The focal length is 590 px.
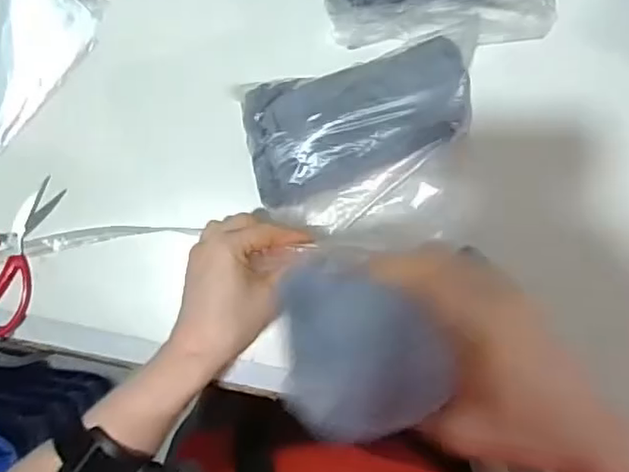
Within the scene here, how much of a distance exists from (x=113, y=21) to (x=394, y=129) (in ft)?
0.916

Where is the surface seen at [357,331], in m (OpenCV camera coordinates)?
(0.018, 0.040, 0.271)

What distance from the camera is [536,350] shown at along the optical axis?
0.305m

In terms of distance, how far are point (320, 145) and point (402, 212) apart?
0.304 ft

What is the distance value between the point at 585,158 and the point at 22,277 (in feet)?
1.617

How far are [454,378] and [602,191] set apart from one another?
0.290m

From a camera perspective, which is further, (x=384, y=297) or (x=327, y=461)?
(x=327, y=461)

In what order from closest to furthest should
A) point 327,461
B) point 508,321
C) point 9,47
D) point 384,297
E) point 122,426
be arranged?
point 384,297
point 508,321
point 122,426
point 327,461
point 9,47

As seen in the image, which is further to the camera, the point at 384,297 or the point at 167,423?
the point at 167,423

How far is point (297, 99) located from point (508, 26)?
0.649ft

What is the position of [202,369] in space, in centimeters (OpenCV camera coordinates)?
(-7.3, 8.2, 38.5)

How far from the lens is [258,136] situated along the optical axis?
44.9 centimetres

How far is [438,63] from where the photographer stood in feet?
1.446

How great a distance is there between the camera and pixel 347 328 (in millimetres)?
272

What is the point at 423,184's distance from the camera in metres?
0.468

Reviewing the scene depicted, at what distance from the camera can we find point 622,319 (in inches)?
19.62

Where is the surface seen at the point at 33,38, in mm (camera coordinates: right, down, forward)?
(-259, -181, 496)

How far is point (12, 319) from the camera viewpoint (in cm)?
51.1

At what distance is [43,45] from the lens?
498 millimetres

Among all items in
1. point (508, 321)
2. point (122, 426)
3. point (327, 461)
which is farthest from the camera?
point (327, 461)

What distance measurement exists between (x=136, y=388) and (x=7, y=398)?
92.9cm

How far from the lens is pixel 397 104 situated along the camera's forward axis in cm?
43.5
